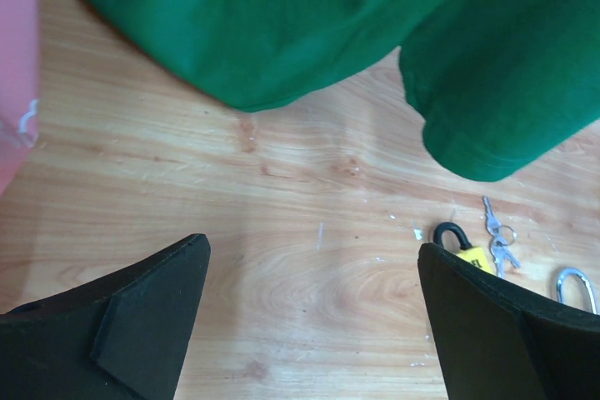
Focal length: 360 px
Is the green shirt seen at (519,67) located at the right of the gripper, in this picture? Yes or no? yes
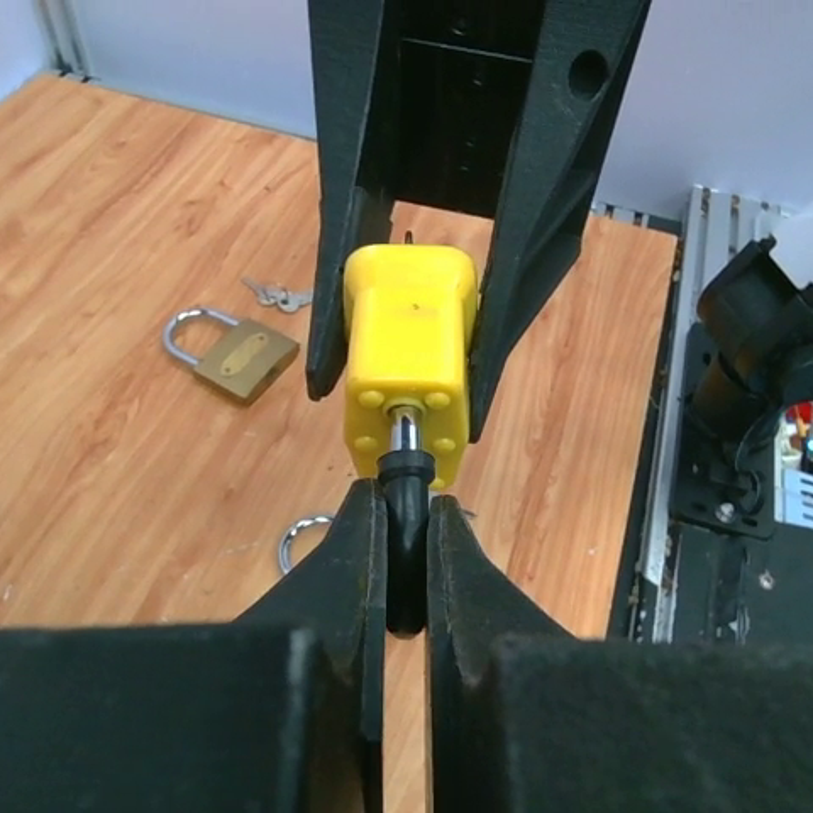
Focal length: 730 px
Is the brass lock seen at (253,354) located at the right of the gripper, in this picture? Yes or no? no
